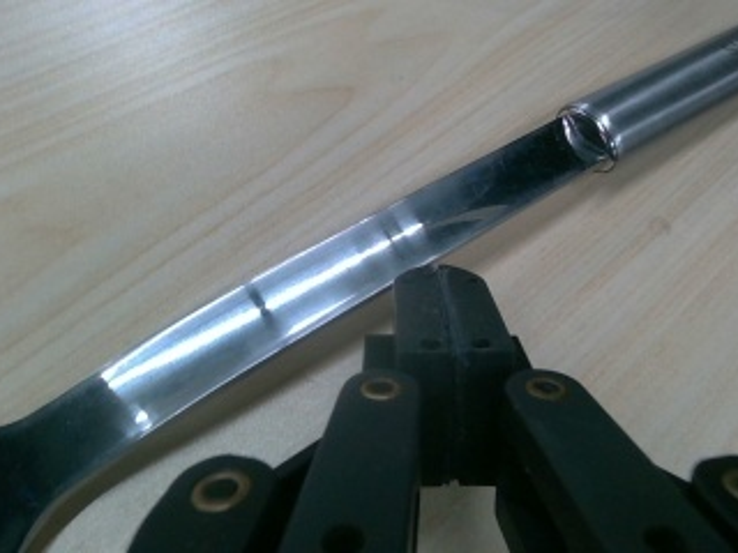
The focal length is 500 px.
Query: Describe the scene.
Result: A shiny metal utensil with a flat shaft and a tubular handle lies diagonally on a pale wood-grain surface. A black robotic gripper with its fingers together reaches in from the bottom of the view, close to the utensil's shaft.
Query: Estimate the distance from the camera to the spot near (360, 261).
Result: The camera sees the spot near (360, 261) at a depth of 98 mm.
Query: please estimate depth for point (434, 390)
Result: The range from the camera to point (434, 390) is 75 mm.
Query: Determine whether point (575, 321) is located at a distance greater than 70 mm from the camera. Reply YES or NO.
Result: YES
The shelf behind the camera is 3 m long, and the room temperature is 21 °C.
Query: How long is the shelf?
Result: The shelf is 3 m long.
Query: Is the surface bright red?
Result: No, it's pale wood-grain.
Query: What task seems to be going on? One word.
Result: Grasping
